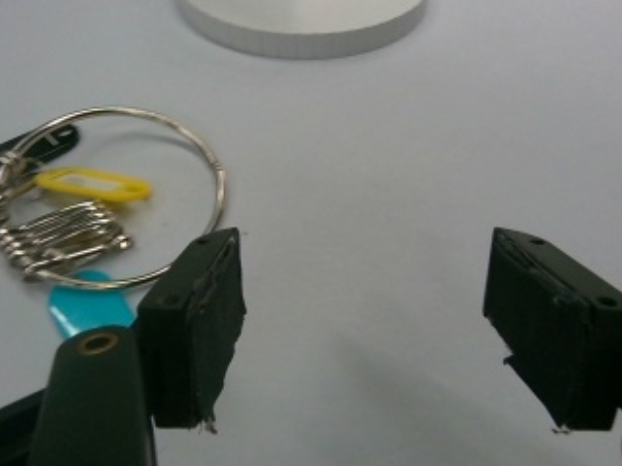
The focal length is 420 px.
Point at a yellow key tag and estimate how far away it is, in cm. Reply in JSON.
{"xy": [92, 183], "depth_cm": 18.0}
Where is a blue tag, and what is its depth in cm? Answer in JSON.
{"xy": [84, 309], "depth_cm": 14.4}
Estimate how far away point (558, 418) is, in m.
0.072
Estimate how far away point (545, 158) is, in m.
0.204
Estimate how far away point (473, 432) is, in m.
0.132
